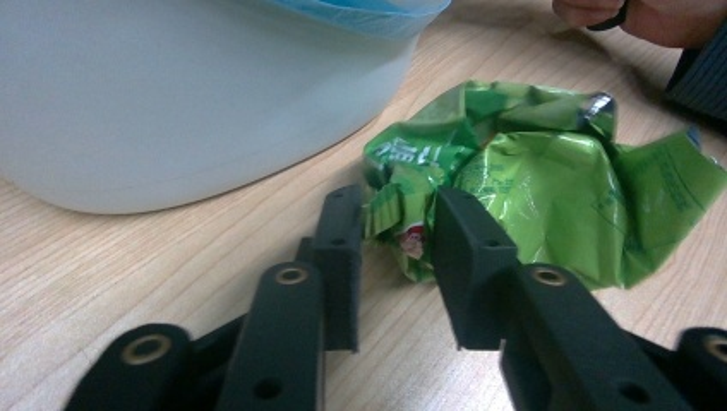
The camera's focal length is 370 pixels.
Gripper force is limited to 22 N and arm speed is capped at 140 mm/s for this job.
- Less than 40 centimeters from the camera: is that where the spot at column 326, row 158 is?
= yes
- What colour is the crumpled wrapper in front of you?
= Green
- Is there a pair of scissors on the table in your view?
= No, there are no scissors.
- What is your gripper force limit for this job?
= 22 N
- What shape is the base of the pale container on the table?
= Its base has a rounded, curved edge.
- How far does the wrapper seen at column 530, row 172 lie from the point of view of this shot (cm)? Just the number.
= 11.3
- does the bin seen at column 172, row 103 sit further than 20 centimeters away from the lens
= no
